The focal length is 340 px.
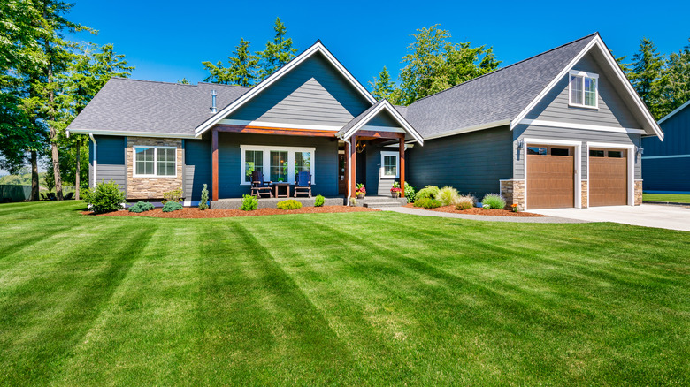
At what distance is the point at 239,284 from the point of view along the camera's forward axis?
427 cm

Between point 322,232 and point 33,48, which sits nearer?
point 322,232

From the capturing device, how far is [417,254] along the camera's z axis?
5758mm

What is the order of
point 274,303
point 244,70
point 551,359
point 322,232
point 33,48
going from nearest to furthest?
point 551,359 → point 274,303 → point 322,232 → point 33,48 → point 244,70

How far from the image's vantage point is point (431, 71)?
36000 mm

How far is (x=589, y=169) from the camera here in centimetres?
1455

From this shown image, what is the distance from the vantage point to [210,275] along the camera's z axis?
461cm

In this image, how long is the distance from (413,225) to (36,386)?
24.5 feet

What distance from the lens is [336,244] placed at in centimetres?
651

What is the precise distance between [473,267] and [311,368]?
130 inches

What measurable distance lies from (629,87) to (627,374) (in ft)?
55.3

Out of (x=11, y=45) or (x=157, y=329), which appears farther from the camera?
(x=11, y=45)

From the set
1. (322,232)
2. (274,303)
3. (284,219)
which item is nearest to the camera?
(274,303)

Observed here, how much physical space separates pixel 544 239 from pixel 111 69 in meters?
32.5

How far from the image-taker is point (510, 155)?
1295 centimetres

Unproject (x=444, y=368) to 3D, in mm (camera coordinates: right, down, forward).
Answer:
(728, 1284, 2451)

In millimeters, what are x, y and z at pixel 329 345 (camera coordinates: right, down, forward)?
(-129, 1262, 2789)

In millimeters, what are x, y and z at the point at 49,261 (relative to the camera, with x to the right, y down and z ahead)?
(-4538, 1055, 5156)

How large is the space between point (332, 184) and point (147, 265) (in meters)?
11.5

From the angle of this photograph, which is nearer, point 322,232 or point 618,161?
point 322,232

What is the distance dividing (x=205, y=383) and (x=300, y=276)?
225cm

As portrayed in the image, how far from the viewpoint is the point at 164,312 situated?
3.44 meters

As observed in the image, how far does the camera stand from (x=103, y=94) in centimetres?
1527
